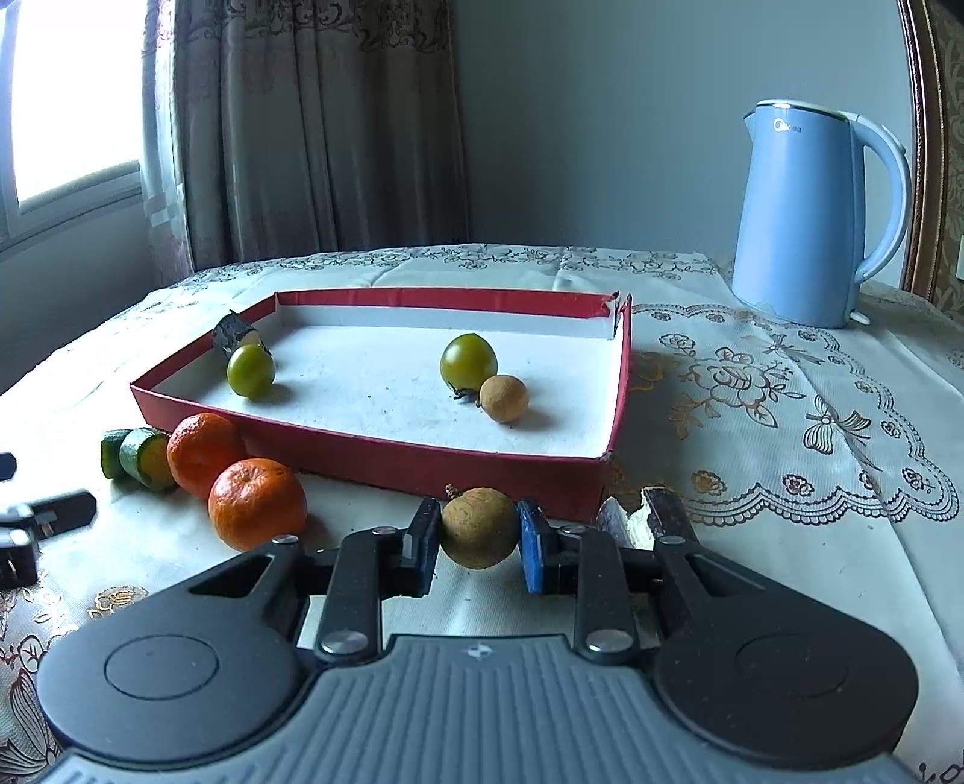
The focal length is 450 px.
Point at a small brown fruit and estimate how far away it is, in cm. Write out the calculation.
Location: (503, 395)
Edges: (486, 380), (521, 415)
Size in pixels = √((521 − 486)² + (415 − 380)²) = 49 px
True size ≈ 2.6 cm
Depth = focal length × true size / size in pixels = 450 × 2.6 / 49 = 23.9 cm
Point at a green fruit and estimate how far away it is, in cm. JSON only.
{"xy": [249, 366], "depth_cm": 27.3}
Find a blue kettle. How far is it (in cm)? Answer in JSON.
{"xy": [801, 268], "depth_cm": 34.7}
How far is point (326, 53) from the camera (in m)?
0.768
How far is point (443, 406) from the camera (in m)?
0.266
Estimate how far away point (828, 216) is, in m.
0.311
